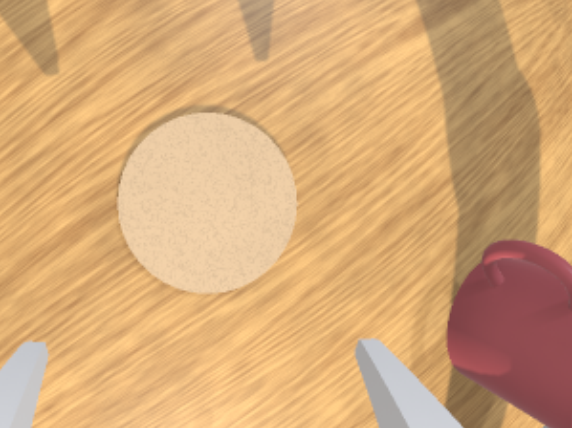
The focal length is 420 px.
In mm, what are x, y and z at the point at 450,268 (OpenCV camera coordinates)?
(112, 33, 266)

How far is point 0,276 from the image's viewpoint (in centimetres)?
17.7

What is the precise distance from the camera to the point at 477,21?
27.2 centimetres

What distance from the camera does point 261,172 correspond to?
216 millimetres

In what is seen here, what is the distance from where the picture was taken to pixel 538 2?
0.301m

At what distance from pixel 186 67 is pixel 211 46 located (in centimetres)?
1.9

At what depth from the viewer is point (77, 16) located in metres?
0.185

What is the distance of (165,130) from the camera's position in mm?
199

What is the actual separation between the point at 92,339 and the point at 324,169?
0.514 ft

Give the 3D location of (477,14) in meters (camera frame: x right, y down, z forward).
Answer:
(0.153, -0.148, 0.272)

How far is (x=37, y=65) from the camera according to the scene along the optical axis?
0.179m

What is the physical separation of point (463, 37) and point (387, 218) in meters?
0.147

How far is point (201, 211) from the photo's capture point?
20.7cm
